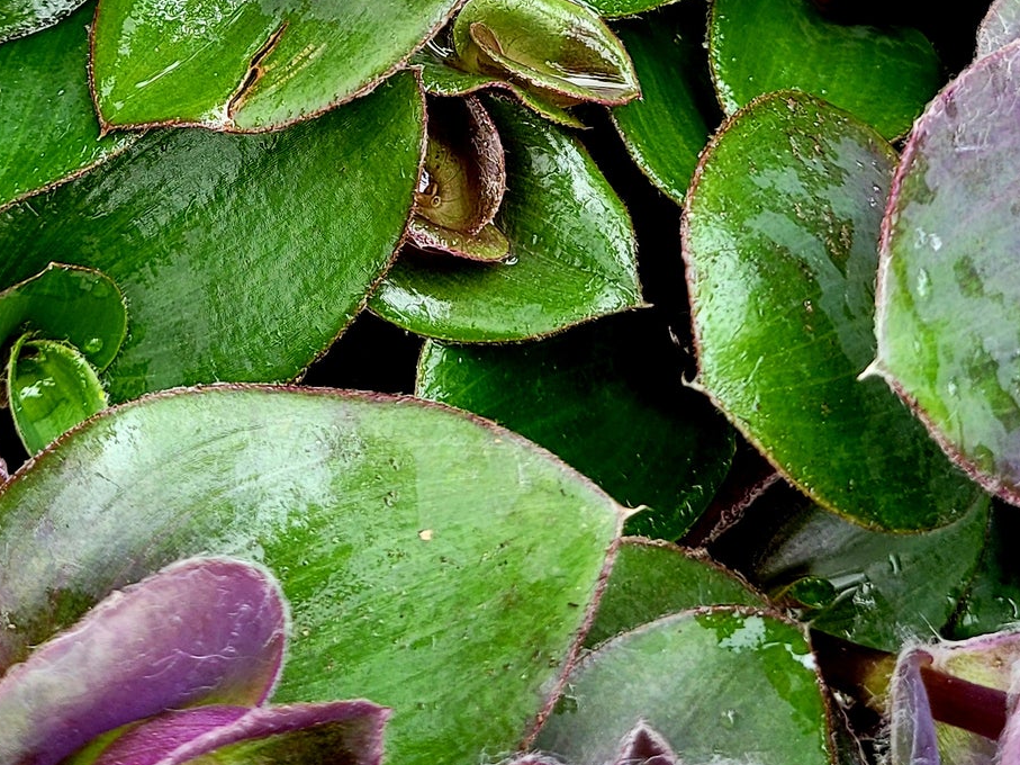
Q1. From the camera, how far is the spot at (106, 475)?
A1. Around 16.3 centimeters.

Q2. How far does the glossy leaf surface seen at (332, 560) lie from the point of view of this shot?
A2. It's about 16.5 centimeters away.

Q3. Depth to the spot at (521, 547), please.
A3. Its depth is about 16.5 centimeters.

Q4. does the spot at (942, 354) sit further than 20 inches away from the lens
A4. no

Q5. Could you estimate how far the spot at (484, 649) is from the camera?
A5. About 16.5 centimeters.

